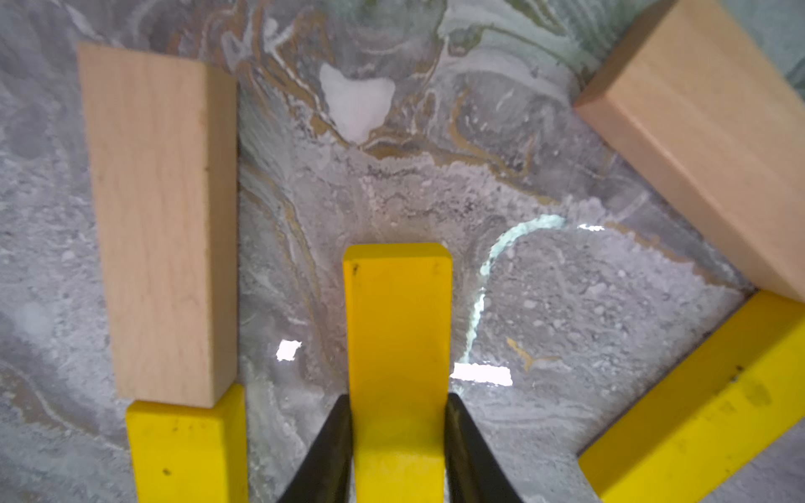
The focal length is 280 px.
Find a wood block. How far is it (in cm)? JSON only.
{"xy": [157, 102], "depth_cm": 6.6}
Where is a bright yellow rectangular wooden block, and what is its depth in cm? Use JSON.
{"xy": [188, 442], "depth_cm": 8.7}
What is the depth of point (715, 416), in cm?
9.1
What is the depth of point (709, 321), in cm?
9.8
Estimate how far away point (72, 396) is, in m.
0.101
